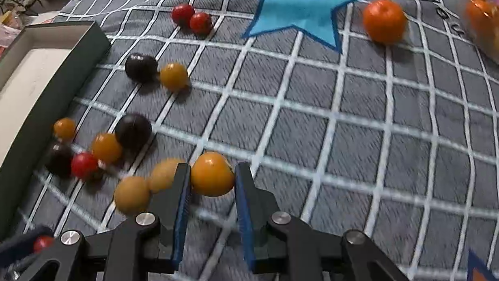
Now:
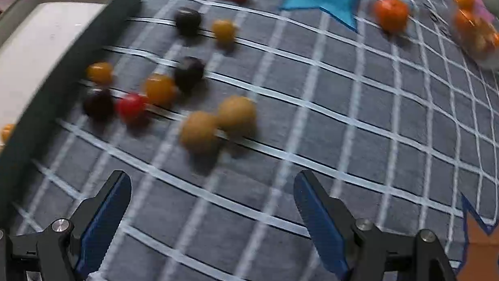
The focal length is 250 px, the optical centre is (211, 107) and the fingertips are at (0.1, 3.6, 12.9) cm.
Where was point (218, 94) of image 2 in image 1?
[162, 152]
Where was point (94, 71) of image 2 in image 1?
[58, 128]
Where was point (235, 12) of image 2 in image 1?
[194, 48]
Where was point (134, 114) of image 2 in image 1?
[85, 174]
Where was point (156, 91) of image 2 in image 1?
[102, 150]
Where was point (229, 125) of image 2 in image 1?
[157, 190]
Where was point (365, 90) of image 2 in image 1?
[342, 131]
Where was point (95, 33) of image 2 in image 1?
[56, 90]
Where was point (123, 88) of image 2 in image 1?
[84, 143]
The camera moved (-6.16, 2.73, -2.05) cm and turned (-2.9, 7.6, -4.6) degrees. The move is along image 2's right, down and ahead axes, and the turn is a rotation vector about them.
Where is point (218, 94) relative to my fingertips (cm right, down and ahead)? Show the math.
In image 1: (162, 152)
Lens distortion: small
Corrected for the turn = (162, 152) rotated by (2.9, -7.6, 4.6) degrees = (124, 135)
Disparity in x = 124 - 218 = -94 px
Pixels from centre = 124 - 211 = -87 px
Depth = (focal length * move right - pixels from centre * move ahead) / disparity = (250 * (-6.16) - (-87) * (-2.05)) / (-94) = (-1540 - 178.35) / (-94) = -1718.35 / (-94) = 18.3 cm
Right of the camera = (x - centre x) * depth / focal length = (218 - 211) * 18.3 / 250 = 0.5 cm
Down from the camera = (y - centre y) * depth / focal length = (94 - 107) * 18.3 / 250 = -1.0 cm
Offset = (right, down, depth) - fingertips = (0.5, -1.0, 18.3) - (0.1, 3.6, 12.9) = (0.4, -4.6, 5.4) cm
Between the fingers? no
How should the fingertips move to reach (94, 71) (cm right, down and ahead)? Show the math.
In image 1: (58, 128)
Lens distortion: too large to triangulate
Estimated depth ≈ 19.0 cm
Right of the camera ≈ -9.7 cm
Down from the camera ≈ -3.0 cm
Offset = (right, down, depth) - fingertips = (-9.7, -3.0, 19.0) - (0.1, 3.6, 12.9) = (-9.8, -6.6, 6.1) cm
Between the fingers? no
